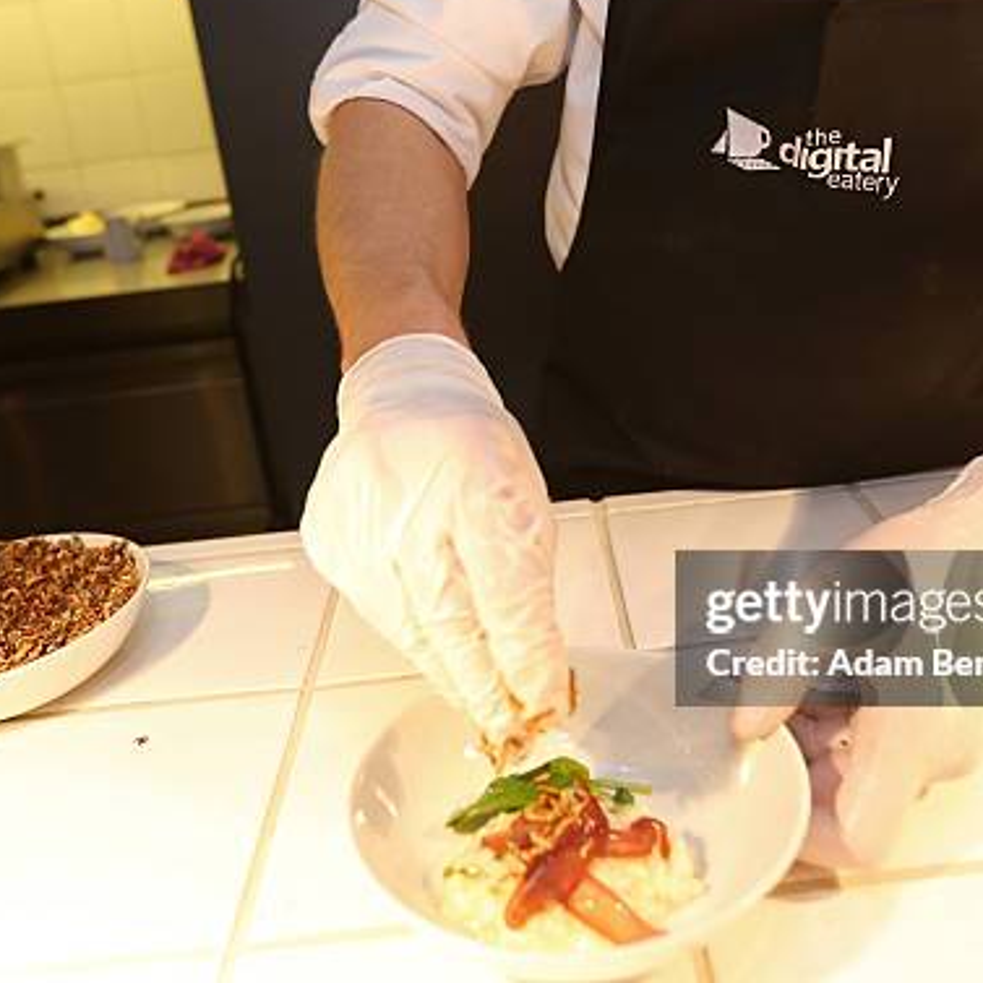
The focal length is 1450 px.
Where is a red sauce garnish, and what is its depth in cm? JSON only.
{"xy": [572, 866], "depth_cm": 60.5}
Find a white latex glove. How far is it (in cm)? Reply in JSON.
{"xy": [441, 533], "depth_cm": 65.4}
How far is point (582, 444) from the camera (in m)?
1.123
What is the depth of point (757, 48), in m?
0.940
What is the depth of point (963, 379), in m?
1.050
